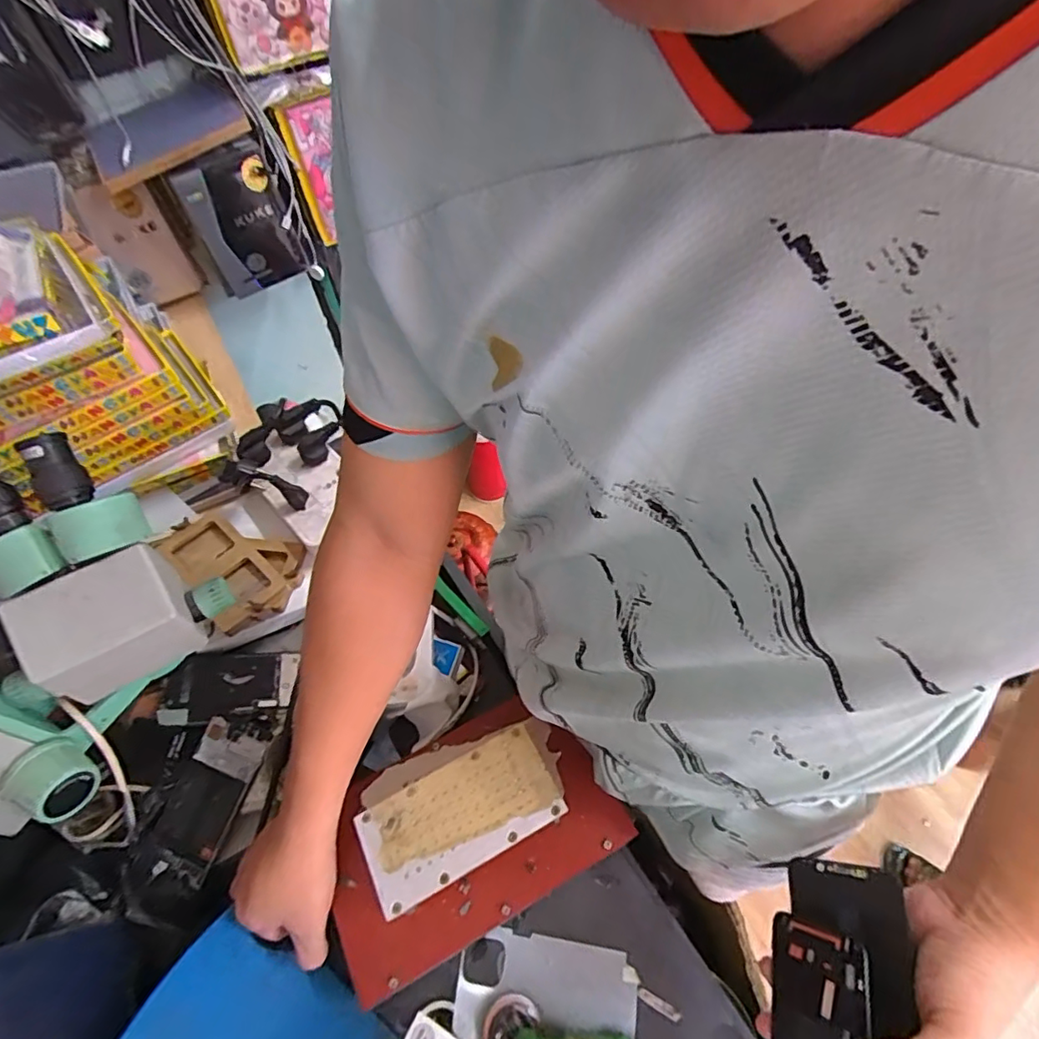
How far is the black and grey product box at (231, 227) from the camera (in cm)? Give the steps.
Edges: (213, 151), (282, 283)
True size ≈ 24.8 cm
Size in the image = √((282 − 213)² + (283 − 151)²) = 149 px
Focal length ≈ 570 px
Distance from the camera = focal length × true size / size in the image = 570 × 24.8 / 149 = 94.9 cm
